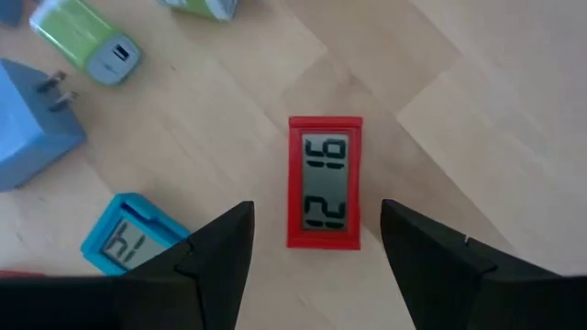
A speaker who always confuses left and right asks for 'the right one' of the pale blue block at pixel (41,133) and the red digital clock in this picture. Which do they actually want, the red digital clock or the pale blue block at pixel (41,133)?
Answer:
the pale blue block
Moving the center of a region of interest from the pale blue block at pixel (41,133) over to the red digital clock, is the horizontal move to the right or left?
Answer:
right
